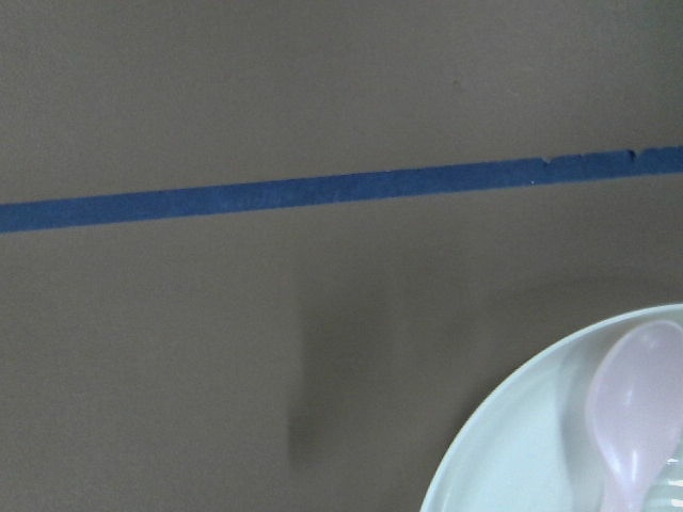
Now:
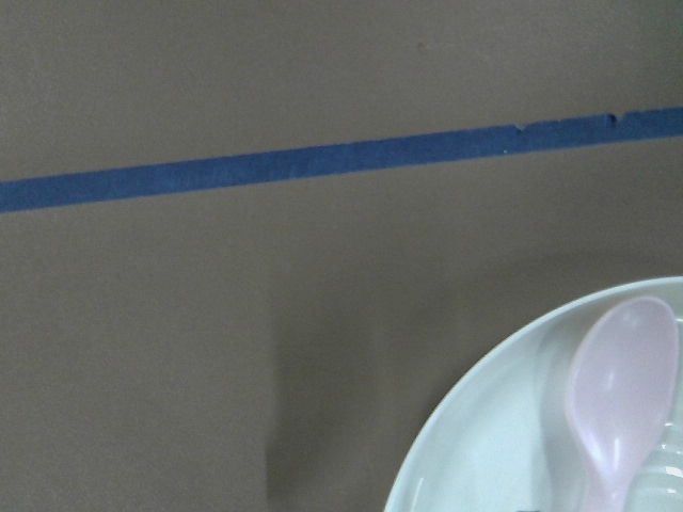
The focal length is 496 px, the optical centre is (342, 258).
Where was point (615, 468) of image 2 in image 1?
[632, 480]
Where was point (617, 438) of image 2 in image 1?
[634, 452]
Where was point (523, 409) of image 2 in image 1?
[547, 422]
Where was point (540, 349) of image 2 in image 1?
[563, 367]
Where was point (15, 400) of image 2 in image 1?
[72, 402]
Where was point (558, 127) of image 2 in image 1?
[582, 161]
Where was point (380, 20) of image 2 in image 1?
[419, 60]
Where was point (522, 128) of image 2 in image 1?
[548, 161]
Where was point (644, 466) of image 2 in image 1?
[658, 479]
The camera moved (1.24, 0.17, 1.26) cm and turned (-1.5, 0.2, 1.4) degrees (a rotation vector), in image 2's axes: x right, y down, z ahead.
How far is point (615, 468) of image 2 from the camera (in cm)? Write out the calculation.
Match in image 1: (632, 480)
Lens distortion: small
Corrected for the turn = (632, 480) rotated by (1.5, -0.2, -1.4) degrees = (632, 457)
Parallax in x = 632 − 615 = 17 px
Pixels from centre = 632 − 342 = 290 px
Depth = (focal length × move right − pixels from centre × move ahead) / parallax = (496 × 1.24 − 290 × 1.26) / 17 = (615.04 − 365.4) / 17 = 249.64 / 17 = 14.7 cm
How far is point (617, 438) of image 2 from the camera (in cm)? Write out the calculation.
Match in image 1: (634, 452)
Lens distortion: small
Corrected for the turn = (634, 452) rotated by (1.5, -0.2, -1.4) degrees = (633, 430)
Parallax in x = 633 − 617 = 16 px
Pixels from centre = 633 − 342 = 291 px
Depth = (focal length × move right − pixels from centre × move ahead) / parallax = (496 × 1.24 − 291 × 1.26) / 16 = (615.04 − 366.66) / 16 = 248.38 / 16 = 15.5 cm
